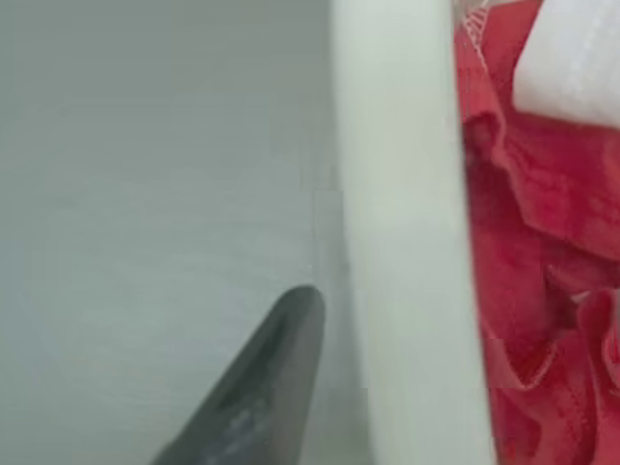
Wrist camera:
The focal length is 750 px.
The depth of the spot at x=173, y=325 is 0.237 metres.
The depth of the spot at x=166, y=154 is 0.241 metres.
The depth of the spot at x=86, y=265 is 0.239 metres.
